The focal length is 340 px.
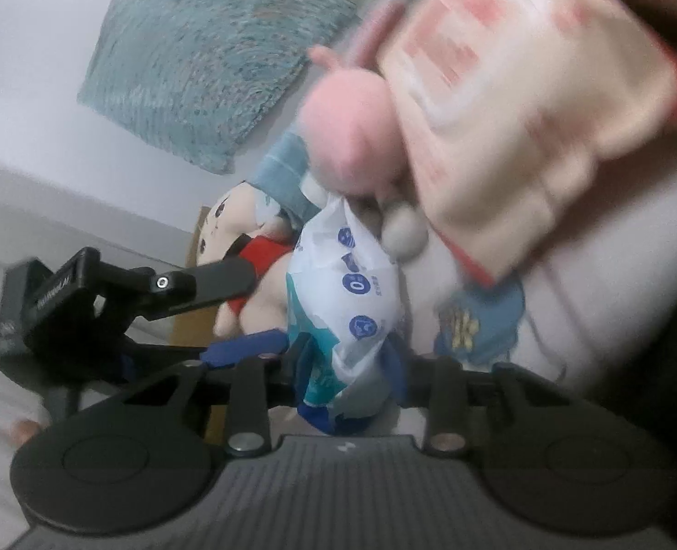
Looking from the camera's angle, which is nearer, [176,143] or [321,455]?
[321,455]

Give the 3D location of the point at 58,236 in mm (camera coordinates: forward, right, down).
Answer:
(1395, -1536, -194)

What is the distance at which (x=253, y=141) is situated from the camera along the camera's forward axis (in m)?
1.802

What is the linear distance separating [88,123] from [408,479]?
232.4cm

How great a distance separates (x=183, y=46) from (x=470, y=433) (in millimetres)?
1916

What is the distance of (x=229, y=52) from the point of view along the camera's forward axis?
4.580 ft

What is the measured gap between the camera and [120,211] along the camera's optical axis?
1.419 m

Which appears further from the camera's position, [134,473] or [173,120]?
[173,120]

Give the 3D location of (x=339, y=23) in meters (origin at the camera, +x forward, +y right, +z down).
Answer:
(1.331, -0.002, -1.219)

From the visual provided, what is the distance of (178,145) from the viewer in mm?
1732

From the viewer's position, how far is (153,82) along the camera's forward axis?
1.429 metres

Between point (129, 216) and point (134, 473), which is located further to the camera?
point (129, 216)

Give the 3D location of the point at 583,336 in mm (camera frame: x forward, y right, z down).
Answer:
(73, 65, 17)

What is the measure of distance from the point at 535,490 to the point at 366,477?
28mm

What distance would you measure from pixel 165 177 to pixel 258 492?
80.12 inches

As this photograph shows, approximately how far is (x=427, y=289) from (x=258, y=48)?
175.0 centimetres

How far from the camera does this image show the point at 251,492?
45 mm

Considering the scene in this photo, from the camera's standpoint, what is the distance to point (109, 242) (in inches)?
58.81

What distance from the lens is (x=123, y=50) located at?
4.117ft

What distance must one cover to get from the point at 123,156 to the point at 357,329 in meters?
2.075

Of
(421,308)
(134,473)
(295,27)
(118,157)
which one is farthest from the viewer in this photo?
(118,157)

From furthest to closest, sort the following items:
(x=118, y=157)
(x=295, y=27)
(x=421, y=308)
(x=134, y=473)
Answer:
(x=118, y=157)
(x=295, y=27)
(x=421, y=308)
(x=134, y=473)

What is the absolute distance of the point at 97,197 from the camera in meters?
1.375
